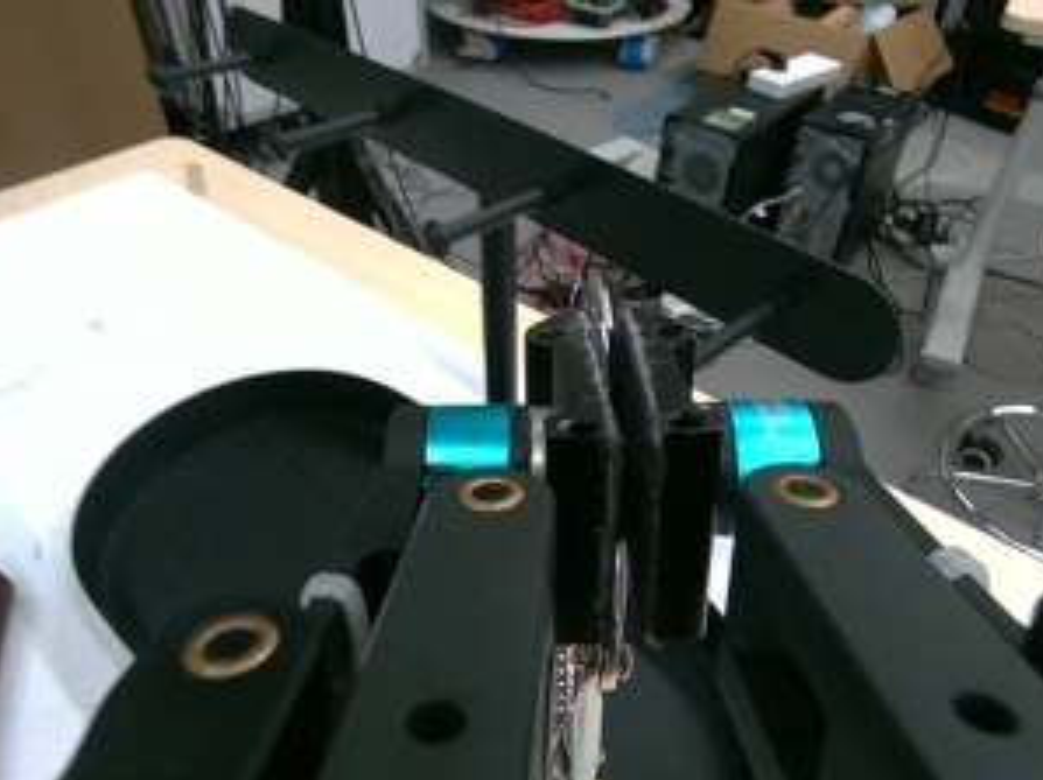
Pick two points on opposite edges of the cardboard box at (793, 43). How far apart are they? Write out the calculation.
True size ≈ 69.8 cm
Opposite edges: (705, 41), (943, 48)
Size in pixels = √((943 - 705)² + (48 - 41)²) = 238 px
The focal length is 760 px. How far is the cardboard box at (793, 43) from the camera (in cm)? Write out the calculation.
Distance = focal length · true size / size in pixels = 760 · 69.8 / 238 = 222.9 cm
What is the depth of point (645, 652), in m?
0.291
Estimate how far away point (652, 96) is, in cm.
239.8
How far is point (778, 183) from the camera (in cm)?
157.0
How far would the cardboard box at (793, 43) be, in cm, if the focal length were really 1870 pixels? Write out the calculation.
Distance = focal length · true size / size in pixels = 1870 · 69.8 / 238 = 548.4 cm
